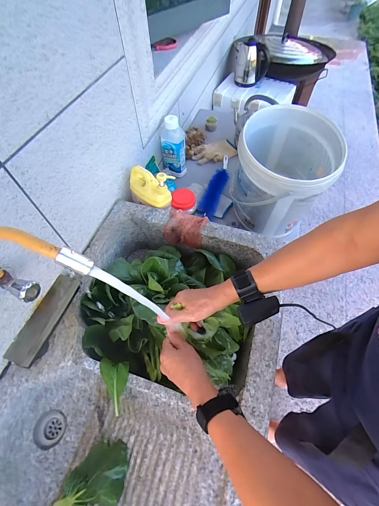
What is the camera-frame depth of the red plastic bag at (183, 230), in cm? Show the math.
Edges: (163, 229), (201, 239)
Physical span across the view ≈ 11.8 cm
Span in the image = √((201 - 163)² + (239 - 229)²) = 39 px
Focal length ≈ 240 px
Depth = focal length × physical span / span in the image = 240 × 11.8 / 39 = 72.6 cm
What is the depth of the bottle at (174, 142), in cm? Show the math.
Edges: (173, 114), (175, 177)
Physical span across the view ≈ 24.5 cm
Span in the image = √((175 - 173)² + (177 - 114)²) = 63 px
Depth = focal length × physical span / span in the image = 240 × 24.5 / 63 = 93.3 cm
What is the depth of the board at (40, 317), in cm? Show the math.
Edges: (76, 276), (15, 364)
Physical span across the view ≈ 23.7 cm
Span in the image = √((76 - 15)² + (364 - 276)²) = 107 px
Depth = focal length × physical span / span in the image = 240 × 23.7 / 107 = 53.2 cm
